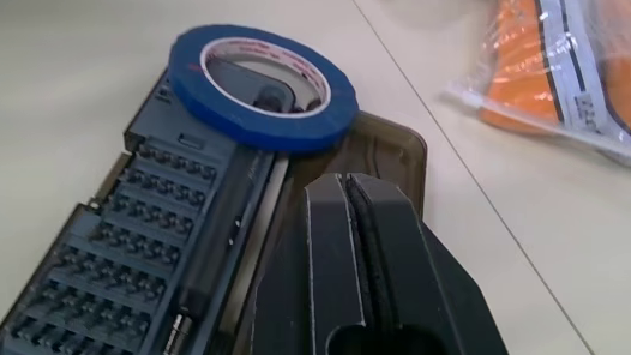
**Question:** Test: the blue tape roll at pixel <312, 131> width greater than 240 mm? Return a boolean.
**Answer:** false

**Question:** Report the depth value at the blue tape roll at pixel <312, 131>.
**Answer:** approx. 25.9 cm

